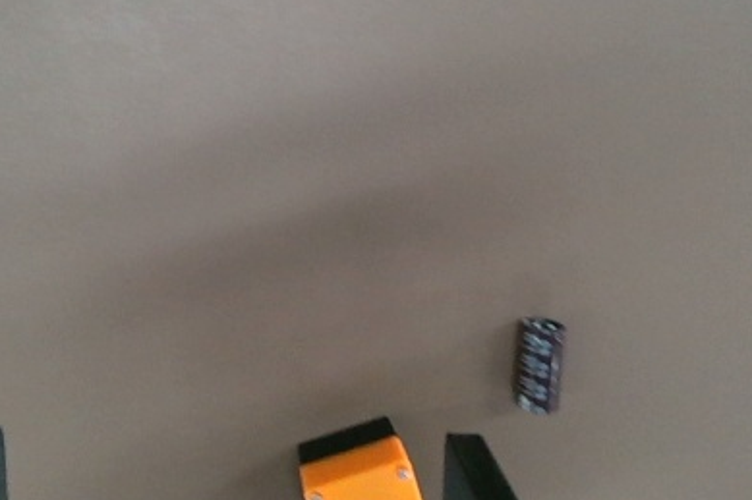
**how should the end effector move to reach the orange box at <360, 485>, relative to itself**
right by 6.6 centimeters, down by 17.7 centimeters and forward by 30.7 centimeters

